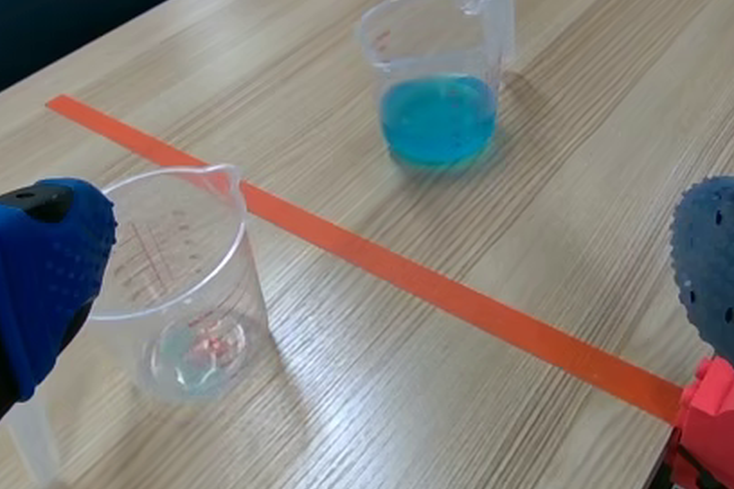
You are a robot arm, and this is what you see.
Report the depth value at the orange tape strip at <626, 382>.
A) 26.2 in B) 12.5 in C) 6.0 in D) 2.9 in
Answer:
B
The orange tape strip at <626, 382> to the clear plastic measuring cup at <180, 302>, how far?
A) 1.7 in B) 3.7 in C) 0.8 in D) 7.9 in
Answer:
D
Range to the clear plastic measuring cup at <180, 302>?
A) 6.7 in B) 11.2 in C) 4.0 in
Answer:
B
